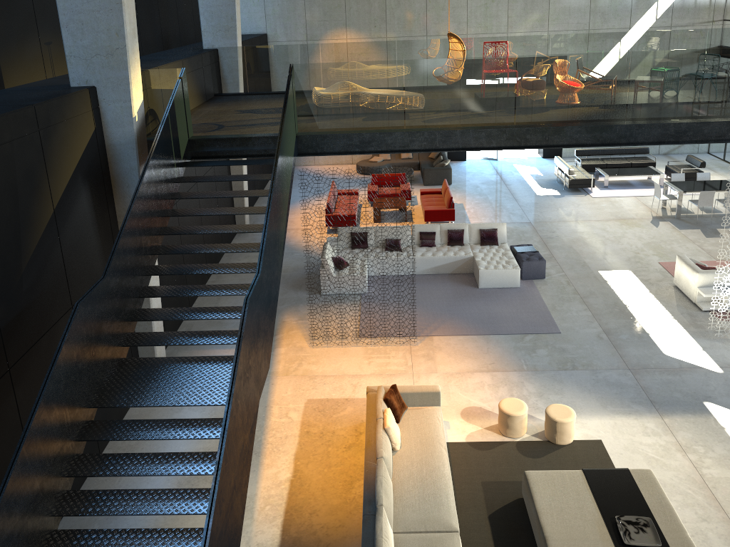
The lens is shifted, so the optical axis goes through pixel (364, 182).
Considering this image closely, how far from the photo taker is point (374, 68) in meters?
27.7

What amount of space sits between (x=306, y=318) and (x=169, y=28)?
8.41 meters

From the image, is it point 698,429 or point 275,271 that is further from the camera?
point 698,429

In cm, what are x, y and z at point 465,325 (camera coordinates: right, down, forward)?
(185, 266, 1156)

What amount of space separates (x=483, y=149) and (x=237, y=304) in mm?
6098

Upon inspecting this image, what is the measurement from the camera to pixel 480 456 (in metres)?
8.28

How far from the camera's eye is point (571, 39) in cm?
2584

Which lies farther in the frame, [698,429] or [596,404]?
[596,404]

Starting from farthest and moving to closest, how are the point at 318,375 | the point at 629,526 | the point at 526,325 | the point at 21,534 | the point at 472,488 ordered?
the point at 526,325 → the point at 318,375 → the point at 472,488 → the point at 629,526 → the point at 21,534

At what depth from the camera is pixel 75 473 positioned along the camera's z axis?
19.7 feet

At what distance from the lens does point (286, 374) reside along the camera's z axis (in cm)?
1028

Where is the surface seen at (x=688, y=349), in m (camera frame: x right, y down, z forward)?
(5.45, 2.82, 10.55)

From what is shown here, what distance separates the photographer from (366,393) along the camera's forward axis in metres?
9.71

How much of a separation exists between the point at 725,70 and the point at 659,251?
14.5 feet

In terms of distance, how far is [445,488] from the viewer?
726 centimetres

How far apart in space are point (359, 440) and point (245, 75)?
23707mm

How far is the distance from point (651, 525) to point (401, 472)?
2.75 metres

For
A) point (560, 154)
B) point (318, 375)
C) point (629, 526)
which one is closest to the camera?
point (629, 526)

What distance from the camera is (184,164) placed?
382 inches

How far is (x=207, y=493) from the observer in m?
5.93

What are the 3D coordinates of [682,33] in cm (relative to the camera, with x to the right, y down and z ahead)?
(1275, -596, 2511)

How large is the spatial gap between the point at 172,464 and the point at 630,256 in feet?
37.7

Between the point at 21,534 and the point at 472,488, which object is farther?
the point at 472,488
